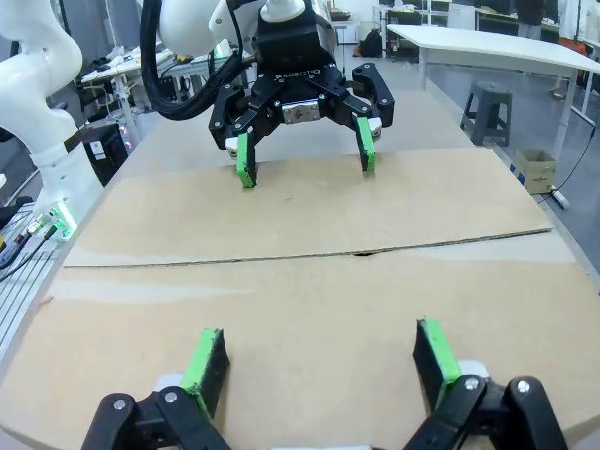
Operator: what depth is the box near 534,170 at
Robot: 162.9 centimetres
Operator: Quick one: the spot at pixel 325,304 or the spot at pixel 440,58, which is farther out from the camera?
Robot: the spot at pixel 440,58
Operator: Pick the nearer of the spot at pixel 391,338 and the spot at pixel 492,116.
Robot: the spot at pixel 391,338
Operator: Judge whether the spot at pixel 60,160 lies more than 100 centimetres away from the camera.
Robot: nope
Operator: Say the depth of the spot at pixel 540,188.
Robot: 169.2 centimetres
